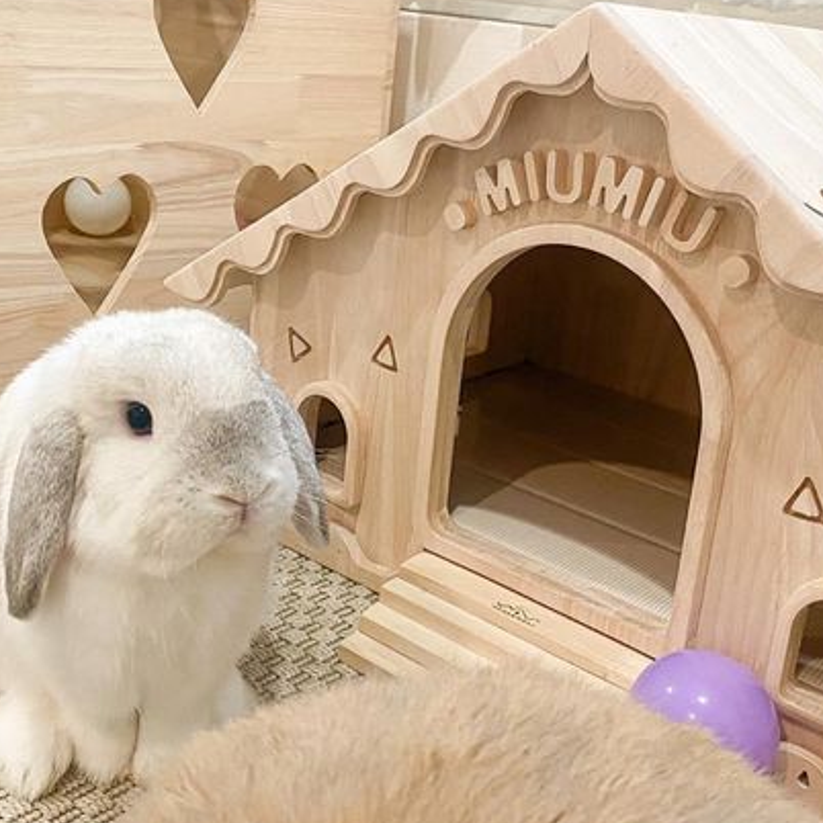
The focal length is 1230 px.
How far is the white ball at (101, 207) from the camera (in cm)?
156.3
